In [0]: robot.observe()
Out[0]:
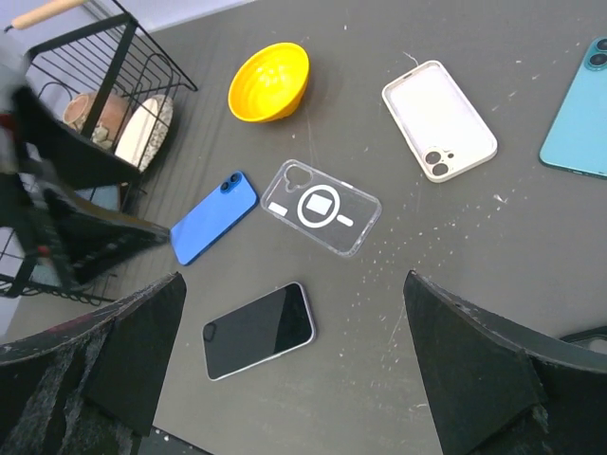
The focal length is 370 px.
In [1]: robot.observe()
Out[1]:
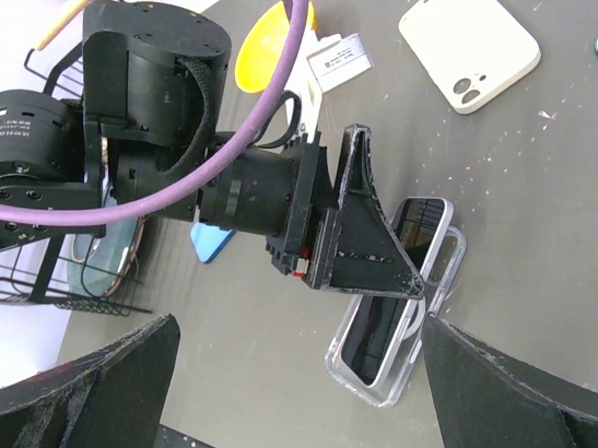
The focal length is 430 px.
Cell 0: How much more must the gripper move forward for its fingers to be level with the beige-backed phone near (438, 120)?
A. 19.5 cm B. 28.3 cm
B.

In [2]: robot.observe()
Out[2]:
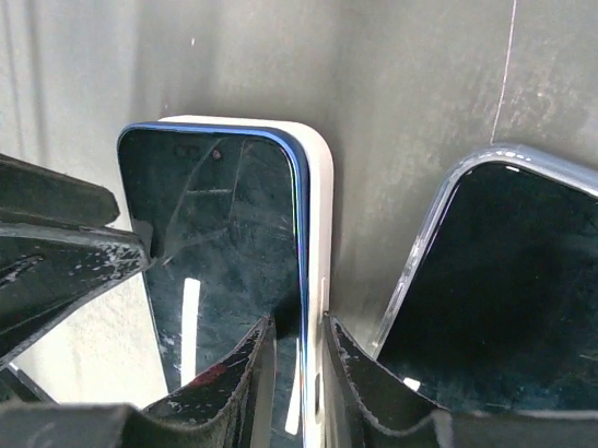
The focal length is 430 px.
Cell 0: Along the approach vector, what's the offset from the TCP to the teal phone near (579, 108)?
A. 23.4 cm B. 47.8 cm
A.

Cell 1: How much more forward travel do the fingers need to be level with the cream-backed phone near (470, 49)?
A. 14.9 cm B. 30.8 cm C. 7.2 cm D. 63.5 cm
B.

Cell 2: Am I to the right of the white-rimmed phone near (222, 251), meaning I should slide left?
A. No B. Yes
B.

